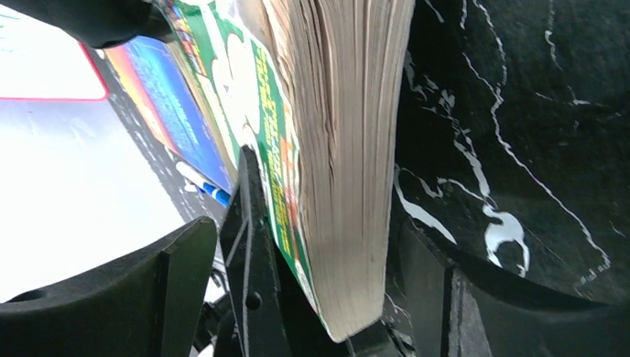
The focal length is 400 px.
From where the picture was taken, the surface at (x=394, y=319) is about 29.1 cm away.
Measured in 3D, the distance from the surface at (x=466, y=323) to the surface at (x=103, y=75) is 66.6 cm.
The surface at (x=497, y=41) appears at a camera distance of 12.4 cm.
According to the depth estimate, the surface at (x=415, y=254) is 11.9 cm from the camera.
